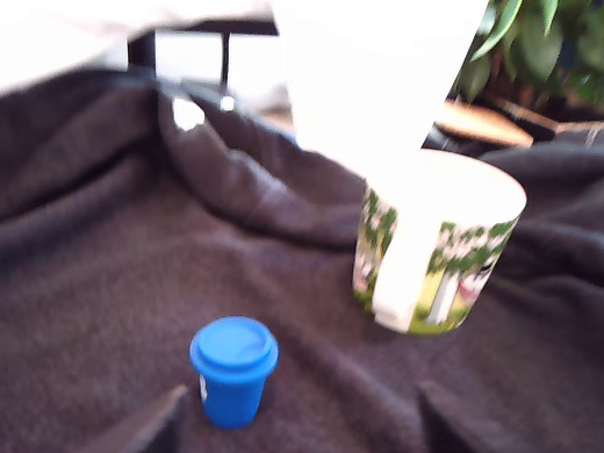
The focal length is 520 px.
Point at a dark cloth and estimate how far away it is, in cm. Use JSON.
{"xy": [44, 347], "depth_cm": 25.0}
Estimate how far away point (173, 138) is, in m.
0.370
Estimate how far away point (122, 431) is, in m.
0.105
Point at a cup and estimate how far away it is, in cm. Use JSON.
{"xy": [433, 250], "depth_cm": 25.5}
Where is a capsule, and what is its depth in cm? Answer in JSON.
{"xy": [232, 369], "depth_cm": 20.0}
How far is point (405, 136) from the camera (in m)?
0.410
